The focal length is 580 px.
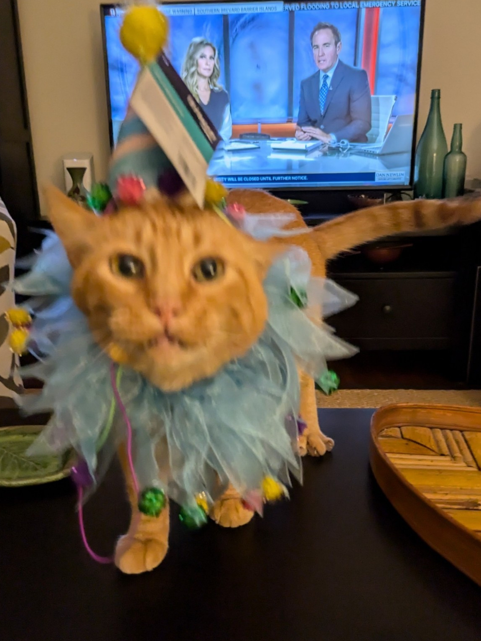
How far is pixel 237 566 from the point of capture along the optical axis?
0.52 metres

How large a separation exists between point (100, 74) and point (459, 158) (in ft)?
4.57

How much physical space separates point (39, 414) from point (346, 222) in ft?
1.64

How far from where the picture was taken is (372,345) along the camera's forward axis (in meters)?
2.06

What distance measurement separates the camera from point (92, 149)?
2.39 meters

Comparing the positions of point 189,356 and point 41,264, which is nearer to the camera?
point 189,356

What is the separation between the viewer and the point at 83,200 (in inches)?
19.3

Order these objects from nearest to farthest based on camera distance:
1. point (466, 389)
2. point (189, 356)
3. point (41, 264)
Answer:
point (189, 356) < point (41, 264) < point (466, 389)

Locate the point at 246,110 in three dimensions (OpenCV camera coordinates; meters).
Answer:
(0.02, -0.76, 2.15)

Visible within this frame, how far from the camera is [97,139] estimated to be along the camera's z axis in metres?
2.38

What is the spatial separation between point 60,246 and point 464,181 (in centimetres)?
199

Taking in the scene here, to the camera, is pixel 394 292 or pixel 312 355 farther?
pixel 394 292

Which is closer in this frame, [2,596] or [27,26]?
[2,596]

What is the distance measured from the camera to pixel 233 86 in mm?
2131

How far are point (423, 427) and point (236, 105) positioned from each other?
1.70m

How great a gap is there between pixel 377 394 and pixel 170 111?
1.68m

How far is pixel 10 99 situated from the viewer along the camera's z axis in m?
2.22

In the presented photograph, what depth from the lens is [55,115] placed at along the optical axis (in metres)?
2.37

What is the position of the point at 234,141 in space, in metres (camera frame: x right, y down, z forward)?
(-0.02, -0.66, 2.20)

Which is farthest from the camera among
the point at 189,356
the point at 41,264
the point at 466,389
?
the point at 466,389

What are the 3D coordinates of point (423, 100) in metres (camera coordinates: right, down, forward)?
(0.70, -0.84, 2.27)

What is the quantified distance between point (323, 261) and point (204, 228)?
0.31 metres

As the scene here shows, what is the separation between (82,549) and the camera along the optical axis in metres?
0.55
